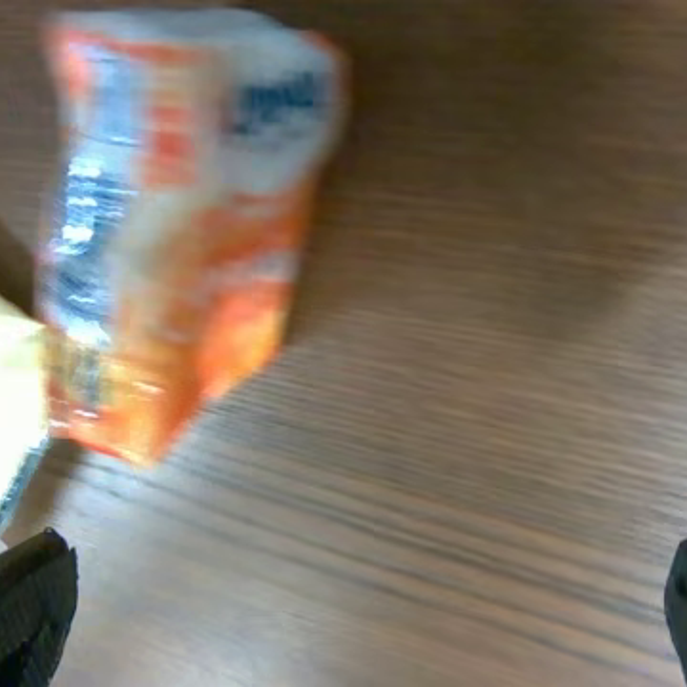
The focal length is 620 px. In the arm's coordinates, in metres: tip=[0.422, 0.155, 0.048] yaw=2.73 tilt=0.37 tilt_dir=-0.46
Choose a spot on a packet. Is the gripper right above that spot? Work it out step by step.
Packet: at (203, 92)
Going straight down, the gripper lands at: (455, 407)
Offset right in the image ≈ -0.028 m
Offset up in the image ≈ 0.067 m
Image right, in the arm's axes = (cos(yaw), sin(yaw)) = (cos(2.73), sin(2.73)) = (-0.916, 0.400)
Image up, in the arm's axes = (-sin(yaw), cos(yaw)) = (-0.400, -0.916)
Move = offset right × image right + offset up × image up = -0.028 × (-0.916, 0.400) + 0.067 × (-0.400, -0.916) = (-0.001, -0.073) m
New position = tip + move = (0.422, 0.155) + (-0.001, -0.073) = (0.421, 0.082) m
Distance to move = √((-0.001)² + (-0.073)²) = 0.073 m
Lined up (within 0.02 m)? 0.073 ≥ 0.02, so no
